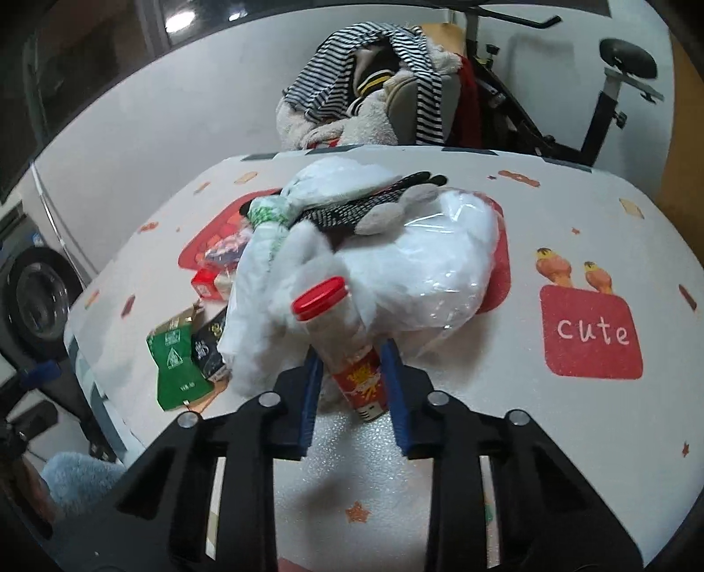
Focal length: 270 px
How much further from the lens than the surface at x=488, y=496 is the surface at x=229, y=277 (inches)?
4.9
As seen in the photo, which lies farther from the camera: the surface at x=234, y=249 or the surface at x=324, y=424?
surface at x=234, y=249
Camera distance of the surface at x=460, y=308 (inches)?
4.7
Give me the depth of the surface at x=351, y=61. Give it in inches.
22.9
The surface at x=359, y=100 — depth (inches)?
25.3
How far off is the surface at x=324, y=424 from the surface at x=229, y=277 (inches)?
5.6
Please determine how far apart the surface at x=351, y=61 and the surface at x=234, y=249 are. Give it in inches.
27.6
